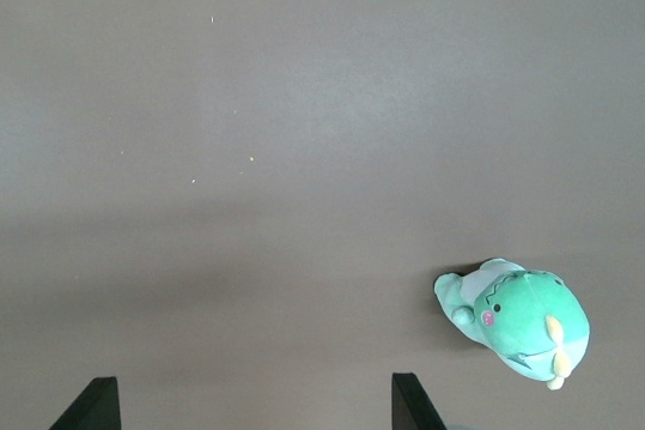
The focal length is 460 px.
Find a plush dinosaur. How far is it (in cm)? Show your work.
Pixel: (521, 312)
Opposite edges: (468, 274), (582, 356)
Apparent size = sqrt((582 - 468)^2 + (356 - 274)^2) = 140 px
Actual size ≈ 15.0 cm
Distance from the camera = focal length * actual size / apparent size = 460 * 15.0 / 140 = 49.3 cm
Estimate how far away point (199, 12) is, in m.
0.566
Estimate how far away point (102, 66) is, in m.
0.575
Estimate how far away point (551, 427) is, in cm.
65.2
